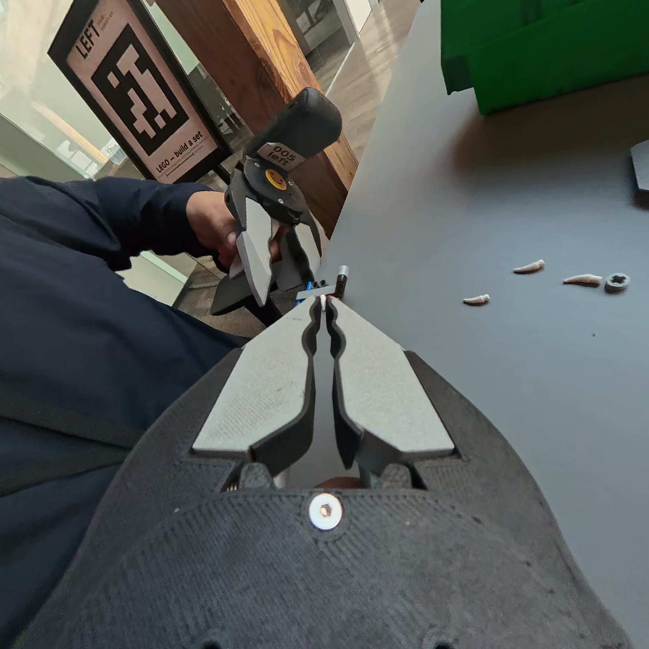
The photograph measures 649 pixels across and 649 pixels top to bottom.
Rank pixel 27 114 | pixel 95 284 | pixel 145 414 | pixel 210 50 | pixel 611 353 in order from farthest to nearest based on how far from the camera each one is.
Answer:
1. pixel 27 114
2. pixel 210 50
3. pixel 95 284
4. pixel 145 414
5. pixel 611 353

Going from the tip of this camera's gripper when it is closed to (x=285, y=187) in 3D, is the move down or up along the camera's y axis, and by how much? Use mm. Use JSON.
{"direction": "up", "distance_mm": 130}

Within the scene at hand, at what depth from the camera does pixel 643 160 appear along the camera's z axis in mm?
137

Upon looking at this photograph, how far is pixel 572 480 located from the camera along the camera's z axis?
4.04 inches

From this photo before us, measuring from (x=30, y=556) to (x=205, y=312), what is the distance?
6.651 ft

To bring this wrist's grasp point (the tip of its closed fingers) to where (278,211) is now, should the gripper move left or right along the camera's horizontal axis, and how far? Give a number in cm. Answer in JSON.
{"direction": "left", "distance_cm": 4.6}

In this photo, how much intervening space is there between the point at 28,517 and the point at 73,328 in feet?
0.452

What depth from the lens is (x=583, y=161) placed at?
0.161 meters

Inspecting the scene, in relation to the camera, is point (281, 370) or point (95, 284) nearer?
point (281, 370)

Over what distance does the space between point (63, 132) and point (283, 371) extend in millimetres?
3244

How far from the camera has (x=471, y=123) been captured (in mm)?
233

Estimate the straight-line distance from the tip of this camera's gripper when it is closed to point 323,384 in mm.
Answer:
65

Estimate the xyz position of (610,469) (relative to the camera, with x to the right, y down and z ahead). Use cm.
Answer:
(10.4, 5.2, 9.9)

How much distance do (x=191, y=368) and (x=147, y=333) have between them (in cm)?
5.6

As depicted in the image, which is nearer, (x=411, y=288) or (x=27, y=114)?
(x=411, y=288)

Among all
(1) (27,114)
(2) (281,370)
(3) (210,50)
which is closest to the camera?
(2) (281,370)

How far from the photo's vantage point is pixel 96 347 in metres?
0.241

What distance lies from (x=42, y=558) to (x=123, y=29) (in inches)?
29.81

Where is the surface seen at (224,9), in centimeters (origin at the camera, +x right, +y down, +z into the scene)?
(-21.6, -67.8, 58.6)

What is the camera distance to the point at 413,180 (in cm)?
23.9

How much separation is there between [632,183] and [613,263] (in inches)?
2.00

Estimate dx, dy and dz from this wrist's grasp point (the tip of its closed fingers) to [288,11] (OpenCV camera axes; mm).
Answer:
(-439, -3835, 3201)

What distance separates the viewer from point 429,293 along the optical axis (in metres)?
0.175

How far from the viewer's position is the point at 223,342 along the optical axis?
34.0 centimetres

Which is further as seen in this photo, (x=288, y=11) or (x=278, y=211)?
(x=288, y=11)

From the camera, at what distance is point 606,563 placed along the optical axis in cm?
9.0

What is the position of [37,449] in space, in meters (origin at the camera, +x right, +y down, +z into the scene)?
(-0.206, 0.090, 0.195)
